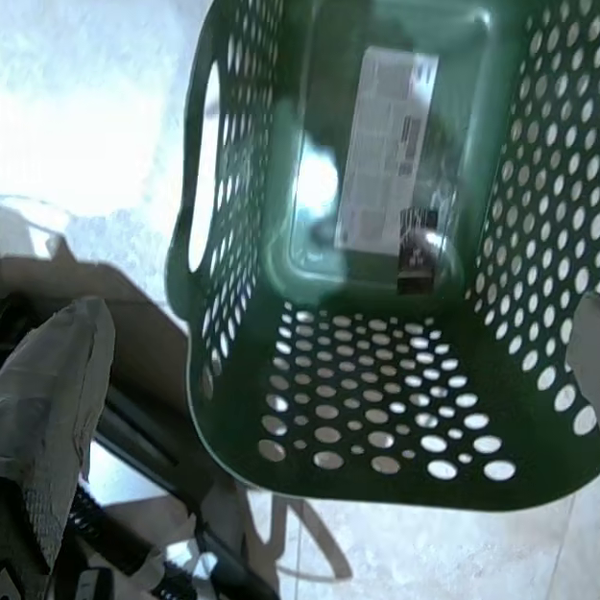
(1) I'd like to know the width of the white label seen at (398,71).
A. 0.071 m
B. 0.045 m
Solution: A. 0.071 m
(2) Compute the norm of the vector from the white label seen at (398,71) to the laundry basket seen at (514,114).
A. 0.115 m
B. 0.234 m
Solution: A. 0.115 m
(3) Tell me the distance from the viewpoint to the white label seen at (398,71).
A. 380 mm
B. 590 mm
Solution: B. 590 mm
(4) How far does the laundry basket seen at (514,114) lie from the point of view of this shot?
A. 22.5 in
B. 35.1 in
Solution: A. 22.5 in
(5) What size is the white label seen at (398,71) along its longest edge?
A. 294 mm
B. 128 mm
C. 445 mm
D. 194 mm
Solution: D. 194 mm
